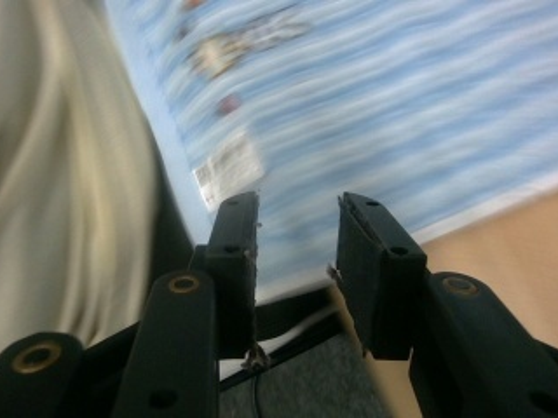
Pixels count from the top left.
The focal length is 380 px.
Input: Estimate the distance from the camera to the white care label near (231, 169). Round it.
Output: 0.18 m.
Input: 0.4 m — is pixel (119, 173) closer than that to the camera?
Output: Yep.
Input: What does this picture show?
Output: A blurry close view shows a black two-fingered gripper over a flat blue-and-white striped item with a white label, with pale folded material on the left and a tan surface on the right.
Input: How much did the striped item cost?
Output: Can't tell from the photo.
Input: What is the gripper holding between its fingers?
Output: The gripper's fingers are open and it doesn't appear to be holding anything.
